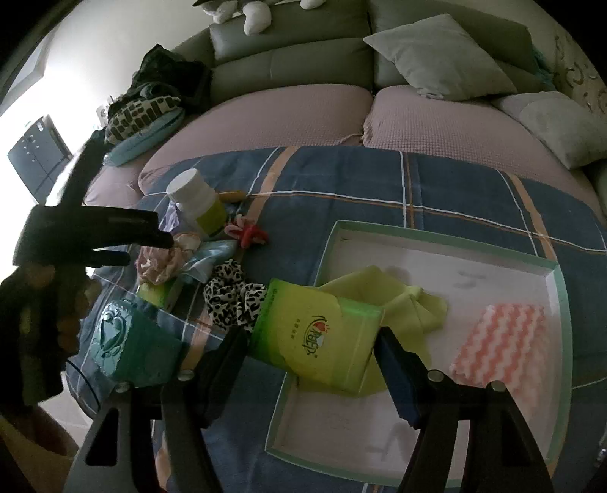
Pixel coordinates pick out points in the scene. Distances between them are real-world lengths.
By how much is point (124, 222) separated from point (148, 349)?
0.123 meters

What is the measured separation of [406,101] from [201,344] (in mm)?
720

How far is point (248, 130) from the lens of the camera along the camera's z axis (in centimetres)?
50.4

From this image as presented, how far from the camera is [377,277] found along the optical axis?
22.2cm

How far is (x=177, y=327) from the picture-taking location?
24.2cm

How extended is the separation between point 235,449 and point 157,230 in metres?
0.209

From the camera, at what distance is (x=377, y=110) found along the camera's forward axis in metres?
0.504

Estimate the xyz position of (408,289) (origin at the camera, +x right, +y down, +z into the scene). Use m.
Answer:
(0.094, 0.020, 0.205)

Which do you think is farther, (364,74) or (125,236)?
(364,74)

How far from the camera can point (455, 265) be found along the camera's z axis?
21.2 centimetres

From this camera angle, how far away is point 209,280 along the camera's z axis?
0.238 meters

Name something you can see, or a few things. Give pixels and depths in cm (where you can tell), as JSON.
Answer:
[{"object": "white tray", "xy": [562, 303]}, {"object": "pink wavy sponge cloth", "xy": [501, 341], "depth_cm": 13.9}, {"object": "leopard scrunchie", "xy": [231, 296], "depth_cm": 22.2}, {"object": "yellow cloth", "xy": [398, 300], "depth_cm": 19.4}, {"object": "green tissue pack", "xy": [319, 338], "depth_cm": 10.6}]

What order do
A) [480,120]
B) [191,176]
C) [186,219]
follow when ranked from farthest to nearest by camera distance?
[480,120], [186,219], [191,176]

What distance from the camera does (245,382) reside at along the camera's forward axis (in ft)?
0.642

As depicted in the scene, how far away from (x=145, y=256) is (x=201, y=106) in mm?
970

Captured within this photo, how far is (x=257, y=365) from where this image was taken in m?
0.203

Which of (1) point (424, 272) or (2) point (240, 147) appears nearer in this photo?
(1) point (424, 272)

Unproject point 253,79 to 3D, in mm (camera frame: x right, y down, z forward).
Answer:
(-226, -784, 714)
